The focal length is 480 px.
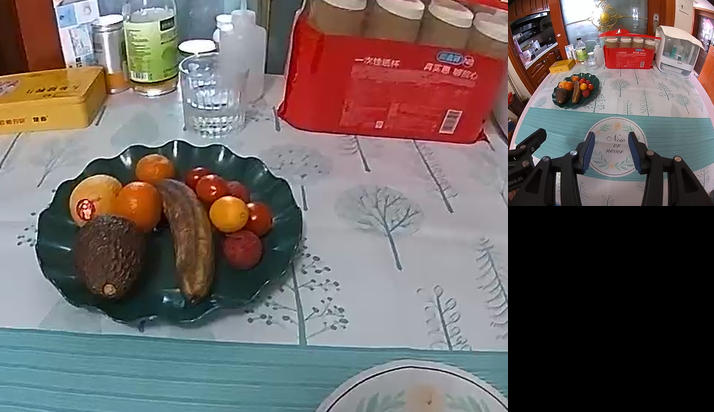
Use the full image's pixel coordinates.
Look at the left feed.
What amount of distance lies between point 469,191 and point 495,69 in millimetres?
166

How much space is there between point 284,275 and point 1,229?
11.50 inches

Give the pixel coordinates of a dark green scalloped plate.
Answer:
(284, 227)

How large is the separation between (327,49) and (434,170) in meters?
0.197

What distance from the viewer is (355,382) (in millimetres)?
334

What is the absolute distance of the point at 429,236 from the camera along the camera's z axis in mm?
468

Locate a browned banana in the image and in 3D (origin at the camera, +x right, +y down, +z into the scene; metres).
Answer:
(192,246), at (-0.050, 0.032, 0.381)

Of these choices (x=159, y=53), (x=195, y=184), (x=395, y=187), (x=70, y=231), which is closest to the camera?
(x=70, y=231)

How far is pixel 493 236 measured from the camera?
0.480 metres

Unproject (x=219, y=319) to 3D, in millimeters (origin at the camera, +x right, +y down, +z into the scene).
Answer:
(-28, 90, 372)

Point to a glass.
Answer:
[213,95]

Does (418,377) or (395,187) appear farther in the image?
(395,187)

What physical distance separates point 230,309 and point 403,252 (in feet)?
0.599

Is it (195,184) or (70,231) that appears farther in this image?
(195,184)

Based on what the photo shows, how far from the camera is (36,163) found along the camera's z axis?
0.536m

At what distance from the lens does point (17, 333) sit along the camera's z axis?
1.139ft

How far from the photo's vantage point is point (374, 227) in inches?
18.56

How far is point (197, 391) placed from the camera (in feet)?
1.050

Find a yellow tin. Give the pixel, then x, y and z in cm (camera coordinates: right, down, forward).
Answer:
(38, 100), at (-27.6, -15.2, 56.9)

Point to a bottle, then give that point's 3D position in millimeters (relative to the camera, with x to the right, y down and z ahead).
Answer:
(151,41), at (-134, -230, 614)

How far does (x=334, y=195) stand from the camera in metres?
0.506

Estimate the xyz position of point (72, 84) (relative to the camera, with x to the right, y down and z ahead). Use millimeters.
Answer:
(-238, -174, 598)

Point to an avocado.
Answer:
(109,257)
